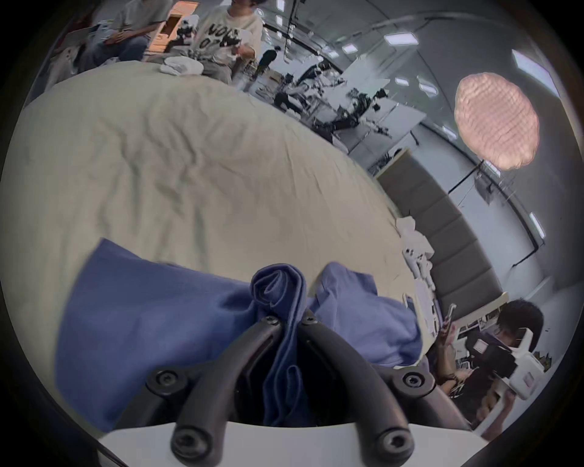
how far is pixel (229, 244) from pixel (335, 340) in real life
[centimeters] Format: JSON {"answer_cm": 15.2}
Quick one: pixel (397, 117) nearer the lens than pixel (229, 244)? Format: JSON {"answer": false}
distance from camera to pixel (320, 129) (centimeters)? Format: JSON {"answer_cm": 228.6}
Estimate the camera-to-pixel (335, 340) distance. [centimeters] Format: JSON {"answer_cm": 6.8}
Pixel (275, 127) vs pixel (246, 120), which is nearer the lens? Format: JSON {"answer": "pixel (246, 120)"}
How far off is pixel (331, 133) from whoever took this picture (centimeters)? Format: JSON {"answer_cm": 240.2}
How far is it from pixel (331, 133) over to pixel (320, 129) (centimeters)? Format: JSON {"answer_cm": 23.1}
